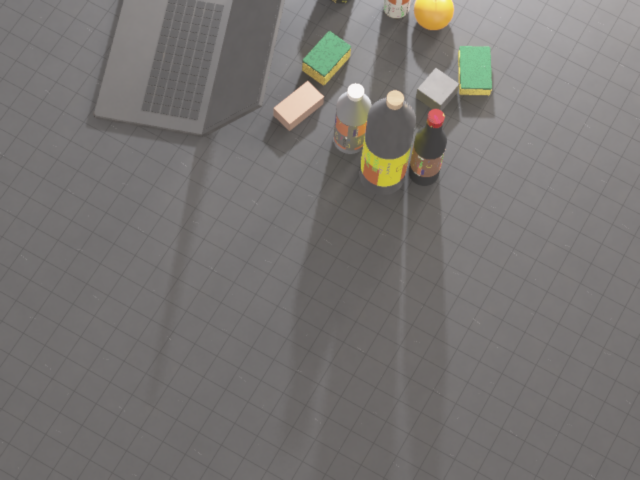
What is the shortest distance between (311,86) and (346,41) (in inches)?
5.63

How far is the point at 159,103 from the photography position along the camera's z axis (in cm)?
321.6

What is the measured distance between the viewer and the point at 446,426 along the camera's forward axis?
2992 millimetres

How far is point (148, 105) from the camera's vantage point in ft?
10.54

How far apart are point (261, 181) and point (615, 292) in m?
0.70

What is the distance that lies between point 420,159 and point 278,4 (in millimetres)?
401

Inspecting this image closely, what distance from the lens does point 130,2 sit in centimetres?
330.5

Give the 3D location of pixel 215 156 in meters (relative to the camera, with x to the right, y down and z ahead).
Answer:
(-0.202, -0.161, 3.190)

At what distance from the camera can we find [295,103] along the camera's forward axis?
126.30 inches

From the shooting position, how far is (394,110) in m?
2.91

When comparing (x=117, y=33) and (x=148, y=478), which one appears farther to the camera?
(x=117, y=33)

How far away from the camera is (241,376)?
3014 millimetres

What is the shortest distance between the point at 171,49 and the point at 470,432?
0.96m

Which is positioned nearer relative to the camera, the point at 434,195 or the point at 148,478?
the point at 148,478

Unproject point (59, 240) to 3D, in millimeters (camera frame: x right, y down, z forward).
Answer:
(-490, 1, 3107)

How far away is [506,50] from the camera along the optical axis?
10.857 feet
